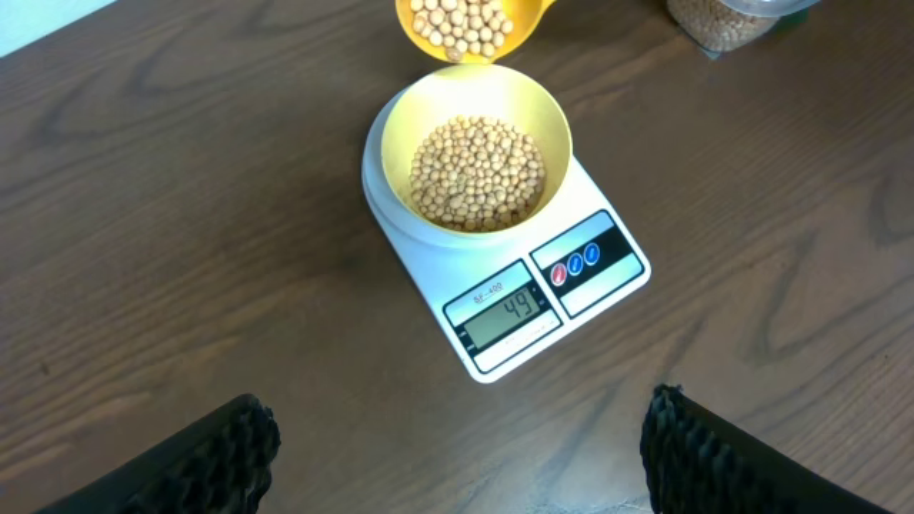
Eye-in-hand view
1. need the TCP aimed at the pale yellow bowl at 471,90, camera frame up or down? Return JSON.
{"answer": "up"}
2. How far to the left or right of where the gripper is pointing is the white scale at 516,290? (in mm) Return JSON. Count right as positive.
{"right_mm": 40}
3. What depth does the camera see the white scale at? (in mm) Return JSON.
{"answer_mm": 326}
